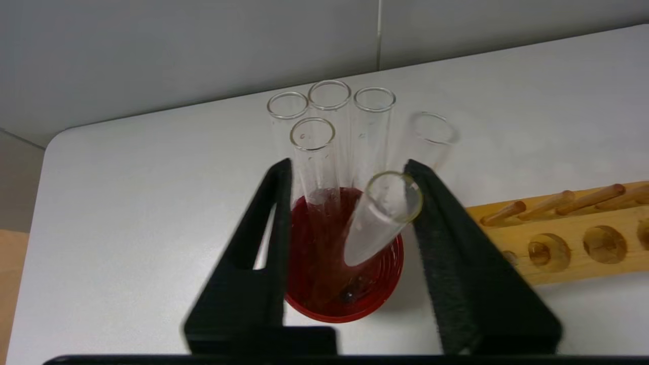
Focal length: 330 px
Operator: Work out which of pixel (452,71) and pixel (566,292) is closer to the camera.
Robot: pixel (566,292)
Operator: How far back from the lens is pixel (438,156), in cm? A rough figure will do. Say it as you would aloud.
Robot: thirty-one centimetres
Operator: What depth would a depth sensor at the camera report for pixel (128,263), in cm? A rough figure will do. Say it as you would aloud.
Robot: thirty-one centimetres
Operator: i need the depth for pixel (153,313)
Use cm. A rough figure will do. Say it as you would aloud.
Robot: twenty-nine centimetres
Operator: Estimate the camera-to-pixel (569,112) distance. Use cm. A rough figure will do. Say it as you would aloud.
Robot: thirty centimetres
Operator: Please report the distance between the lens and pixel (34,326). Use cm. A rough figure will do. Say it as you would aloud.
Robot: thirty centimetres
